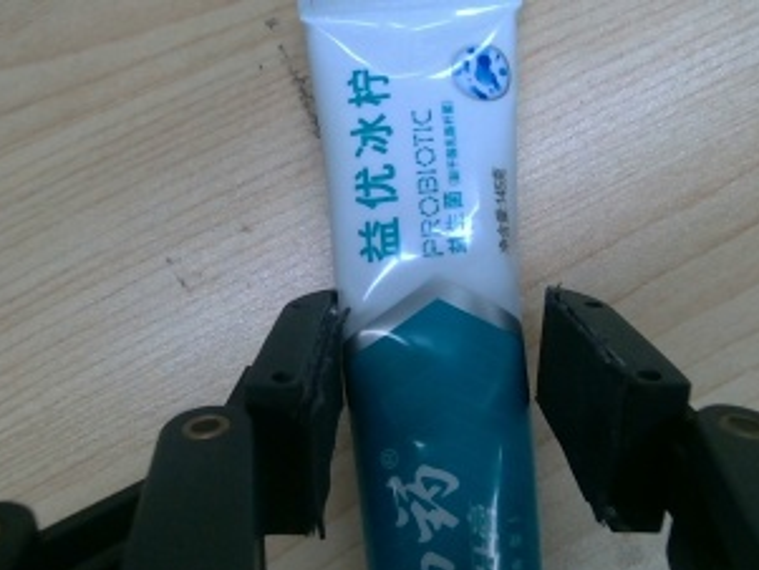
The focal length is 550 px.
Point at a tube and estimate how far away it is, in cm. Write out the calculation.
Position in the image: (414, 56)
Endpoints: (342, 304), (519, 297)
Size in the image = sqrt((519 - 342)^2 + (304 - 297)^2) = 177 px
Actual size ≈ 2.8 cm
Distance from the camera = focal length * actual size / size in the image = 550 * 2.8 / 177 = 8.7 cm
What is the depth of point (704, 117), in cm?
11.5
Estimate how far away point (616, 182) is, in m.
0.116
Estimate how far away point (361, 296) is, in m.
0.088
